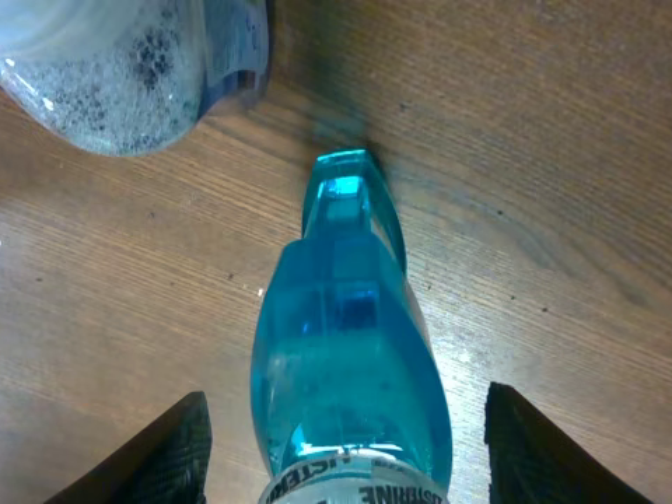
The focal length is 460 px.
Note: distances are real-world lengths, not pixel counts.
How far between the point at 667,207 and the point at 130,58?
21.9 cm

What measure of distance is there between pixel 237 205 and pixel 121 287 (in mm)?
75

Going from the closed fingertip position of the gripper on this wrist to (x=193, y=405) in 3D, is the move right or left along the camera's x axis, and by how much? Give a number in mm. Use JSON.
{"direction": "left", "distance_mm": 26}

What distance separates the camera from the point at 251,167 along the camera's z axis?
0.198 metres

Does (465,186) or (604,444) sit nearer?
(465,186)

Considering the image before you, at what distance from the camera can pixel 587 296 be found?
21.9 cm

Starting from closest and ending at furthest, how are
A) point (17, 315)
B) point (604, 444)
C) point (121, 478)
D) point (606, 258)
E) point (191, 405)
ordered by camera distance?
point (121, 478) → point (191, 405) → point (606, 258) → point (17, 315) → point (604, 444)

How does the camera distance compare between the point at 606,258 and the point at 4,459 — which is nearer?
the point at 606,258

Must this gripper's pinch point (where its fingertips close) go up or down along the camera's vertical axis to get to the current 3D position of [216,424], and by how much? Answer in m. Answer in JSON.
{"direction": "down", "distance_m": 0.064}

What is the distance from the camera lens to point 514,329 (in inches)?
8.93

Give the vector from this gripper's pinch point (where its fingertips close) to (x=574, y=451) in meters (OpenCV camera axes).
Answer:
(0.037, -0.005, -0.027)

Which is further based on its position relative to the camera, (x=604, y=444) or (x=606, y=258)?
(x=604, y=444)

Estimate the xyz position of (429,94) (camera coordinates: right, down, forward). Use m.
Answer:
(0.038, -0.064, 0.184)

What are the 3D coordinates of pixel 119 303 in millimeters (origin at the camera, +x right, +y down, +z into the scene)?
(-109, 26, 227)

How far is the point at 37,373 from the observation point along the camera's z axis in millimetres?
246

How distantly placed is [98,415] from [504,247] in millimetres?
238

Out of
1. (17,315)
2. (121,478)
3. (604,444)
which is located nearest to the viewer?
(121,478)

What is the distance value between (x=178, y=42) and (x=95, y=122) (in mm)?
24

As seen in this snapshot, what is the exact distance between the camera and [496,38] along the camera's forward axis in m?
0.176

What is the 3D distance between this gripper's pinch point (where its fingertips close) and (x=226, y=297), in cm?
14.0

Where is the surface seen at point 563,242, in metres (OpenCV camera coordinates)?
(0.104, -0.004, 0.208)

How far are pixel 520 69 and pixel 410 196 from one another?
6.6 cm

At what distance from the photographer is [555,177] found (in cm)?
19.6

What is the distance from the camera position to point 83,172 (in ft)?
0.658

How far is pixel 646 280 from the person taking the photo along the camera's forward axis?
0.214 metres

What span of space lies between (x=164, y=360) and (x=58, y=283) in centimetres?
6.5

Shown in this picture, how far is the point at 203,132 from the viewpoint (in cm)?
19.3
